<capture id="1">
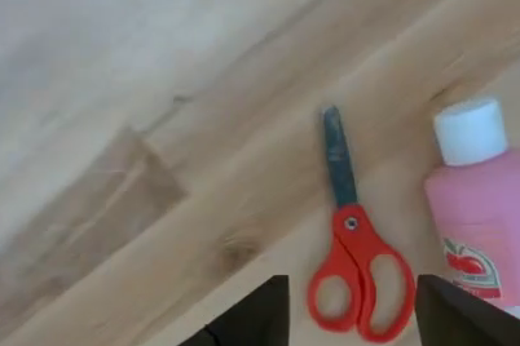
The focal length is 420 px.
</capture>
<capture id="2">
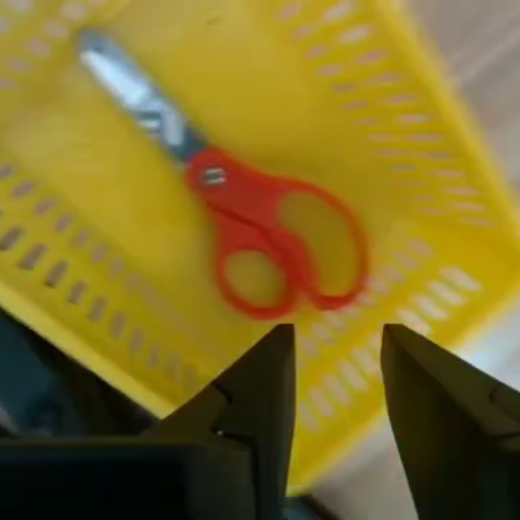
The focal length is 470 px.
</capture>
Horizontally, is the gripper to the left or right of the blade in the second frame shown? Right
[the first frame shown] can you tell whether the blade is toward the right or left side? Right
